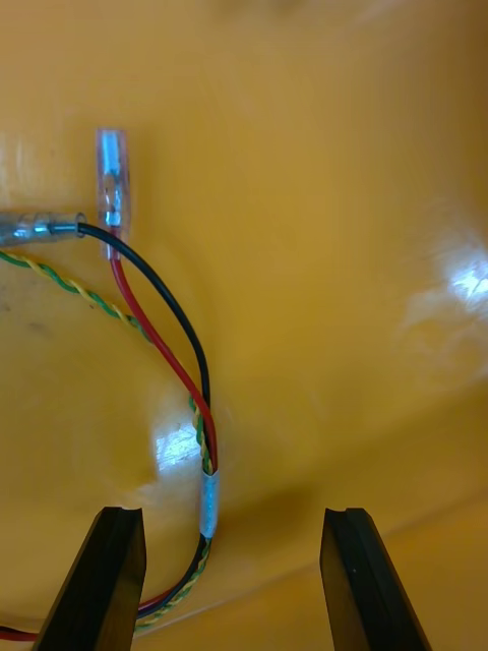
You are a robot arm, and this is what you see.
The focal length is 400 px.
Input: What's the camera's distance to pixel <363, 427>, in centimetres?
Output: roughly 10.7 centimetres
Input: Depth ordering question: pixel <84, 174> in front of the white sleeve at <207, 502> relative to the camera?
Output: yes
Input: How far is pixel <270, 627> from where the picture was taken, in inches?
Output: roughly 4.9 inches
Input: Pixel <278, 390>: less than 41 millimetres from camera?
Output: no
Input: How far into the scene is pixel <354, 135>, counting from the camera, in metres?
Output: roughly 0.075 metres
